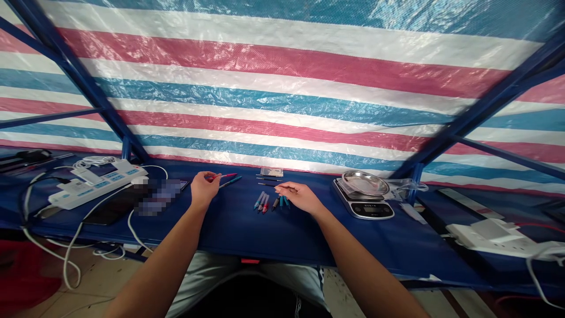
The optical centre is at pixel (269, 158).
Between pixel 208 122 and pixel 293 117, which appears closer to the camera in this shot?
pixel 293 117

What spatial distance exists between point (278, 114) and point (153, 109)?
464 millimetres

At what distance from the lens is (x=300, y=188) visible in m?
0.398

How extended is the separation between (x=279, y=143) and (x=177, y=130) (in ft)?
1.417

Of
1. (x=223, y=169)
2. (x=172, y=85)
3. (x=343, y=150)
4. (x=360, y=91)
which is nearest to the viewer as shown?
(x=360, y=91)

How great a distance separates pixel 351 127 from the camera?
0.461 meters

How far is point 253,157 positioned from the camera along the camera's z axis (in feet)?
2.060

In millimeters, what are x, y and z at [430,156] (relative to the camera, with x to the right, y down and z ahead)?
(573, -8, 490)

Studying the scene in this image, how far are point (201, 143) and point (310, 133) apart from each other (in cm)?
47.2

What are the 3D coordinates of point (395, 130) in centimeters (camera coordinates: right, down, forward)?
(43.4, -12.9, 47.2)

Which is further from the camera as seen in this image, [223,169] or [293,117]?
[223,169]

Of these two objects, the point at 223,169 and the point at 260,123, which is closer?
the point at 260,123

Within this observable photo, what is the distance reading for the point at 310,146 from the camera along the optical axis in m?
0.587

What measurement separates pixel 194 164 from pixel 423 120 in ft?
2.909

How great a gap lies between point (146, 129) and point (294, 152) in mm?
624

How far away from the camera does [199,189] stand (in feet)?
1.294

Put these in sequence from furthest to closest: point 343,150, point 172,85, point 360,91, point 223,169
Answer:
point 223,169
point 343,150
point 172,85
point 360,91

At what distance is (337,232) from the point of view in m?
0.314

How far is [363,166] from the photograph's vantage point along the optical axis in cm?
57.2

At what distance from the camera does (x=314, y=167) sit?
2.054 ft

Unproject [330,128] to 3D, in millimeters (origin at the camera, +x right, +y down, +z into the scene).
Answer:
(212, -139, 479)

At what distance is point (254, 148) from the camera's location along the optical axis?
0.608m

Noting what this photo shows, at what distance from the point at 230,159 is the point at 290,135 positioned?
305 millimetres
